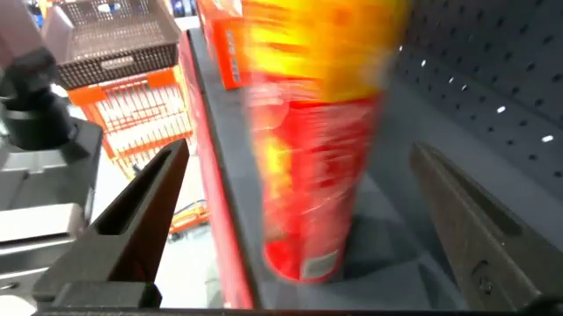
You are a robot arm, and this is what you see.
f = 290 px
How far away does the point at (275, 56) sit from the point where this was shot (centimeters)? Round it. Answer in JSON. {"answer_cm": 11}
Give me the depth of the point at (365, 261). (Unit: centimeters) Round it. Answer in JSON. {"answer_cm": 23}
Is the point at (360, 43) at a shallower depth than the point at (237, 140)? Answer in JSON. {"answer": true}
